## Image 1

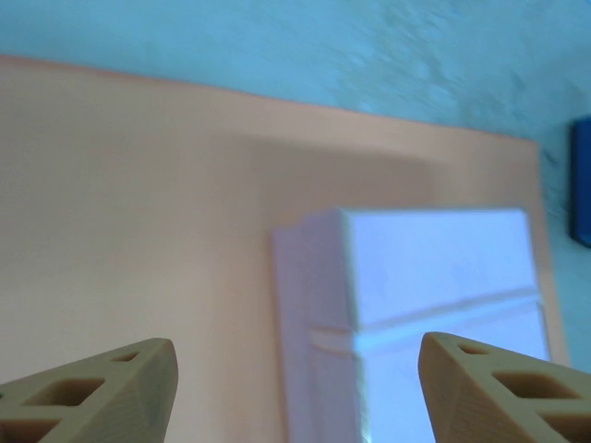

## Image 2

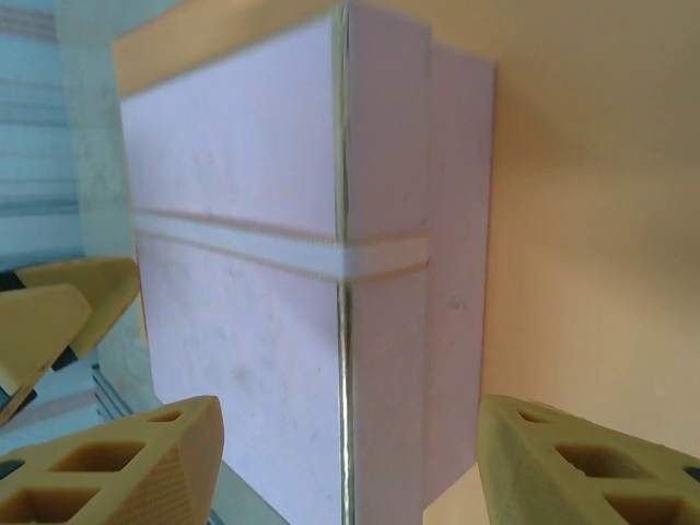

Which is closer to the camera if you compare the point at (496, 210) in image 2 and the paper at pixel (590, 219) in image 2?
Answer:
paper at pixel (590, 219) in image 2
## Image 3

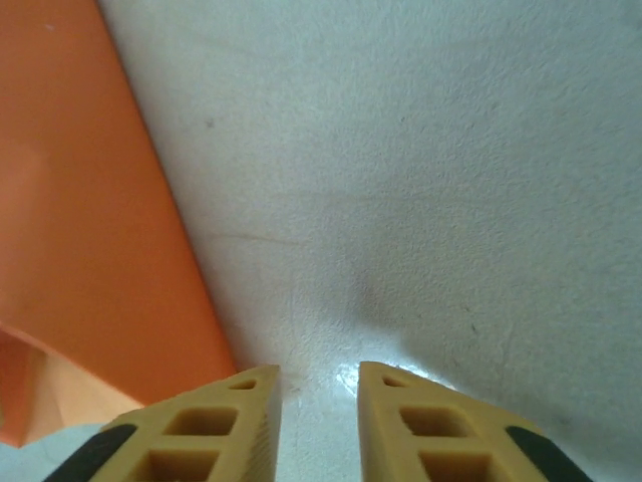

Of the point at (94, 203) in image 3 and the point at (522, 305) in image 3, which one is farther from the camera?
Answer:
point at (94, 203) in image 3
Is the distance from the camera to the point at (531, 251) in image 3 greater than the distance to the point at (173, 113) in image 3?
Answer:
No
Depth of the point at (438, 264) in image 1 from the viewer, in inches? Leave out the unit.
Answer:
7.0
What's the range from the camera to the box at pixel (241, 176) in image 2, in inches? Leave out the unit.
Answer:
5.0
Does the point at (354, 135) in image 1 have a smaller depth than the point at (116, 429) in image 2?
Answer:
No
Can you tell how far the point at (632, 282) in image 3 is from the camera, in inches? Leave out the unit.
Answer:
2.8
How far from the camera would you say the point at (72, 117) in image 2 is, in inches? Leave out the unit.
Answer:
20.4
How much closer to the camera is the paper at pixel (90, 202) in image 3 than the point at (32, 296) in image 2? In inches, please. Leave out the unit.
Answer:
1.7
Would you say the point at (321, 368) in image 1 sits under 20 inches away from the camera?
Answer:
Yes
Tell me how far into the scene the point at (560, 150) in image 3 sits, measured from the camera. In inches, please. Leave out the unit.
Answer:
2.9
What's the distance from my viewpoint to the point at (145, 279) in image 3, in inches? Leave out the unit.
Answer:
4.9
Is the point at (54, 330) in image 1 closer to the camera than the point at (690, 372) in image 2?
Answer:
No
